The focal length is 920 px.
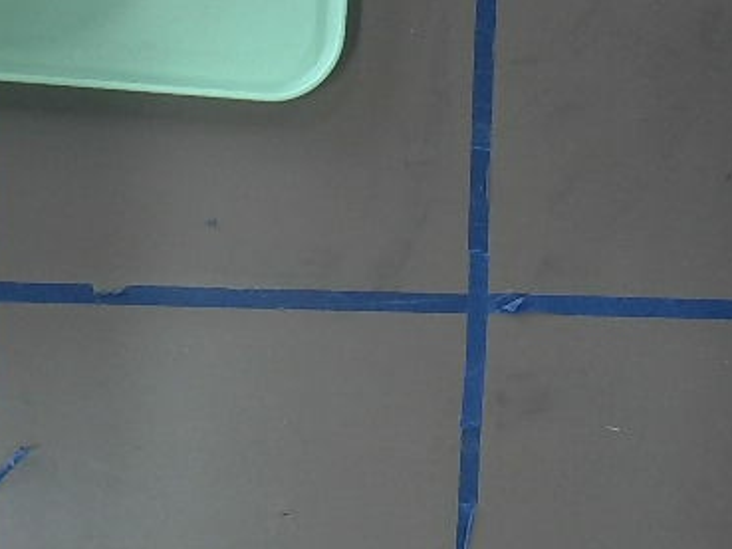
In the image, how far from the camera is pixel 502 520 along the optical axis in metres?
0.463

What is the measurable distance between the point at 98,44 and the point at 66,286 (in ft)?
0.386

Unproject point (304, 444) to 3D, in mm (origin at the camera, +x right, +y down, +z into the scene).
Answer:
(-31, 86, 458)

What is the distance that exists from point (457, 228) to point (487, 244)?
0.017 m

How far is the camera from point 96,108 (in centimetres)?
44.9

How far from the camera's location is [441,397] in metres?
0.459

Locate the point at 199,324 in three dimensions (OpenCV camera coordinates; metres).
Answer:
(-0.082, 0.025, 0.454)

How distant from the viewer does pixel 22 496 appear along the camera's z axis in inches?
17.88

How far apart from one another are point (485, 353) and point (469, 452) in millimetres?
51

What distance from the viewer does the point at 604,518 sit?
46.4 centimetres

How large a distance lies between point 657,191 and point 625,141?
29 mm

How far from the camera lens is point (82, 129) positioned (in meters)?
0.449

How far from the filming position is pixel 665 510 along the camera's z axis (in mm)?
465

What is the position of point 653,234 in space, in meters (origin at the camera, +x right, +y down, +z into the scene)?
(0.143, -0.020, 0.459)

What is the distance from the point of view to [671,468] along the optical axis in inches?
18.28

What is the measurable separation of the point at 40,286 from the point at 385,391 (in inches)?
6.98

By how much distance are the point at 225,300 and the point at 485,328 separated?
130mm

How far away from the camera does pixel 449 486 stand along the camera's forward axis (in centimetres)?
46.1
